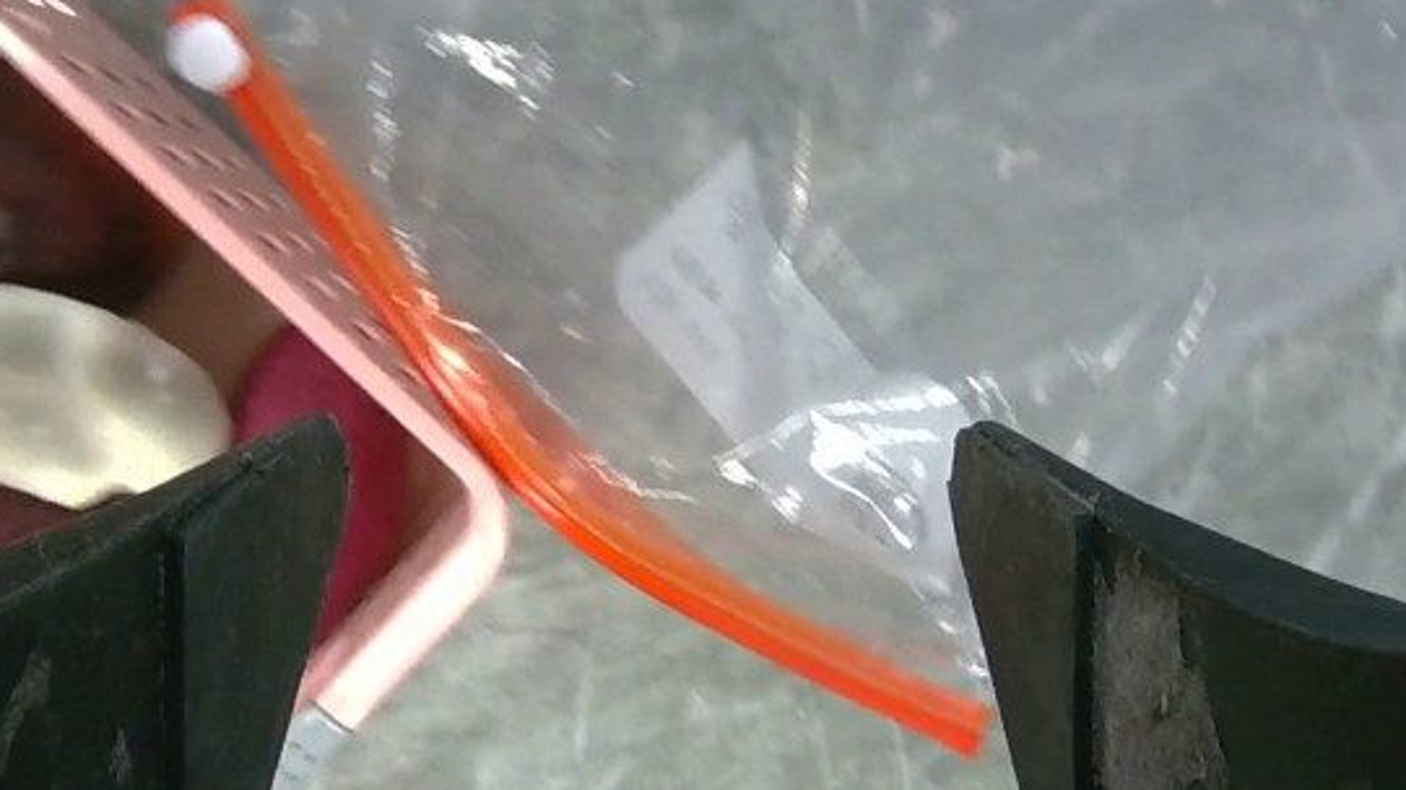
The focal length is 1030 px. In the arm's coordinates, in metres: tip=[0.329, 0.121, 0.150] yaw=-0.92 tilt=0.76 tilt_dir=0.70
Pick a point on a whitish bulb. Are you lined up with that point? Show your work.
Whitish bulb: pixel (53, 396)
Spot straight below the gripper: (699, 315)
Offset right in the picture ≈ -0.149 m
Offset up in the picture ≈ -0.014 m
Picture right, in the arm's axes = (cos(yaw), sin(yaw)) = (cos(-0.92), sin(-0.92)) = (0.606, -0.796)
Picture up, in the arm's axes = (-sin(yaw), cos(yaw)) = (0.796, 0.606)
Move = offset right · picture right + offset up · picture up = -0.149 · (0.606, -0.796) + (-0.014) · (0.796, 0.606) = (-0.101, 0.110) m
New position = tip + move = (0.329, 0.121) + (-0.101, 0.110) = (0.228, 0.231) m
Distance to move = √((-0.101)² + 0.110²) = 0.149 m
Lined up (within 0.02 m)? 0.149 ≥ 0.02, so no
